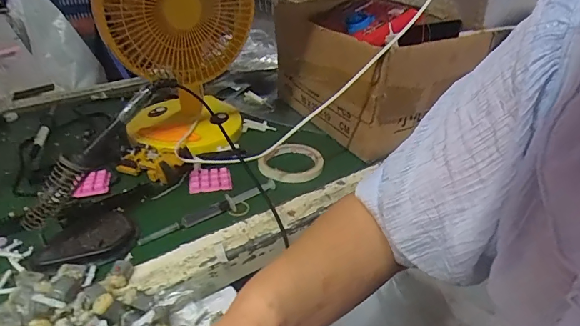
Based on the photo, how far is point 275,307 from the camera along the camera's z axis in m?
0.257

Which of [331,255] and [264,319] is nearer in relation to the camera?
[264,319]

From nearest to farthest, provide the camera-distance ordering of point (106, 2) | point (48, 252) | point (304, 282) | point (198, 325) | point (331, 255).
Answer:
point (304, 282) < point (331, 255) < point (198, 325) < point (48, 252) < point (106, 2)

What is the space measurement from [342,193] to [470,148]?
297 mm

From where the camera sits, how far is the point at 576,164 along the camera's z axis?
20.6 cm

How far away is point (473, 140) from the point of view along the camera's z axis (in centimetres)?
27.8

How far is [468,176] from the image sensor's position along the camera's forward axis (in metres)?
0.284

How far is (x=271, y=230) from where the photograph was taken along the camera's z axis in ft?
1.634

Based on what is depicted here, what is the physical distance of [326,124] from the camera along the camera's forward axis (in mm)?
703

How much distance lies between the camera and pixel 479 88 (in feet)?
0.914

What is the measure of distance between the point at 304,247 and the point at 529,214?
0.541 feet

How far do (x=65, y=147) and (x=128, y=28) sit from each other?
27.8 centimetres

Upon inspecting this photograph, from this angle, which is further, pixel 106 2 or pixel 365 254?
pixel 106 2

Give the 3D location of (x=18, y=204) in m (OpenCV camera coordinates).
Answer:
(-0.370, 0.056, 0.557)

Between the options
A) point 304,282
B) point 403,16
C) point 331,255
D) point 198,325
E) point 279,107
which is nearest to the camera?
point 304,282

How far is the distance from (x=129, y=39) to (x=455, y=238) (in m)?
0.455

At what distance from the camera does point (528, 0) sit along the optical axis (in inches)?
41.12

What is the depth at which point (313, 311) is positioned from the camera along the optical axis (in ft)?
0.973

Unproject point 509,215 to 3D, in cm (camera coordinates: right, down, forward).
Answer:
(12.9, 3.1, 24.1)

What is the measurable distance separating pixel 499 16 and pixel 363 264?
3.105 ft

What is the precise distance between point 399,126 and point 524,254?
412 millimetres

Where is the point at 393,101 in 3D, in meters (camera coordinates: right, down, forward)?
(0.152, -0.090, 0.600)

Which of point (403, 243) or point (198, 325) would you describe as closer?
point (403, 243)
